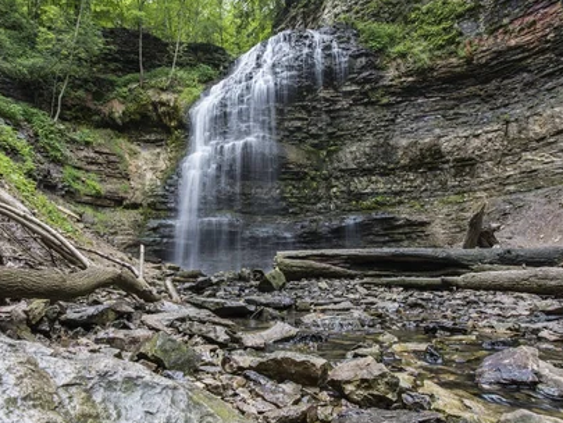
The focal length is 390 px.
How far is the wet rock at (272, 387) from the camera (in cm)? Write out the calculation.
Edge pixels: (243, 374), (301, 391)
Actual size ≈ 37.2 cm
Size in the image = √((301 - 243)² + (391 - 374)²) = 60 px
Depth = focal length × actual size / size in the image = 390 × 37.2 / 60 = 241.8 cm
